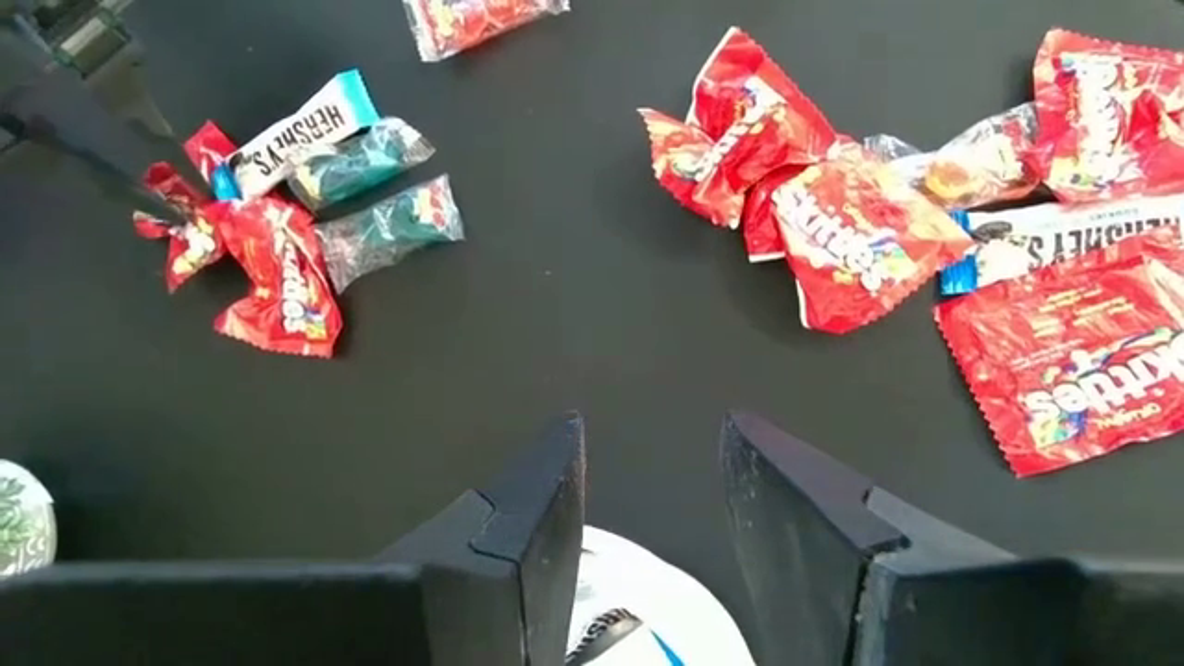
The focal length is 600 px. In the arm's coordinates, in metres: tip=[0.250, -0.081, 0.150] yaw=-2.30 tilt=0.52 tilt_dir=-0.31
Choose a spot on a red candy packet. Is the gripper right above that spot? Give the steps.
Red candy packet: at (1066, 333)
Where the gripper would land: (711, 414)
Offset right in the image: about 0.134 m
Offset up in the image: about 0.031 m
Image right, in the arm's axes = (cos(yaw), sin(yaw)) = (cos(-2.30), sin(-2.30)) = (-0.666, -0.746)
Image up, in the arm's axes = (-sin(yaw), cos(yaw)) = (0.746, -0.666)
Move = offset right * image right + offset up * image up = 0.134 * (-0.666, -0.746) + 0.031 * (0.746, -0.666) = (-0.066, -0.121) m
New position = tip + move = (0.250, -0.081) + (-0.066, -0.121) = (0.184, -0.202) m
Distance to move = sqrt((-0.066)^2 + (-0.121)^2) = 0.138 m
Lined up (within 0.02 m)? 0.138 >= 0.02, so no
